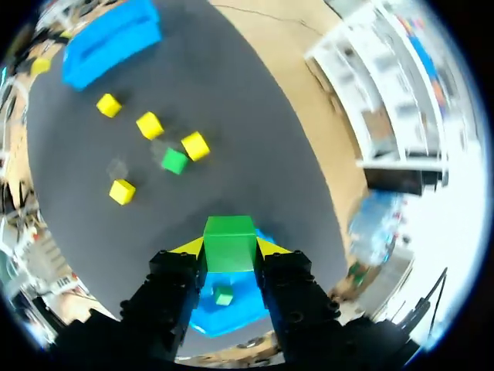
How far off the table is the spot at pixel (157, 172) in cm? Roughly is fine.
around 0 cm
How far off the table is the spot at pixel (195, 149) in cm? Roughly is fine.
around 3 cm
